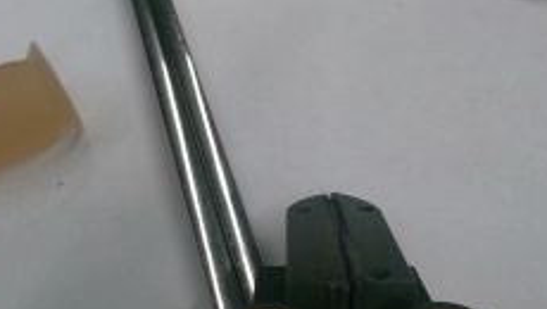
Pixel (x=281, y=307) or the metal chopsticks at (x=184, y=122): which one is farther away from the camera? The metal chopsticks at (x=184, y=122).
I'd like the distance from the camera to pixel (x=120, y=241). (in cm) 11.3 cm.
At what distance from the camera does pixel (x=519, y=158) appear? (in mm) 137 mm.
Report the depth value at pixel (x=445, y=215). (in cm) 12.6 cm.
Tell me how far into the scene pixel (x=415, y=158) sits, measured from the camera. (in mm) 133 mm.
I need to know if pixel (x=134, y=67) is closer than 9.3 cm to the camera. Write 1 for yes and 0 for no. 0
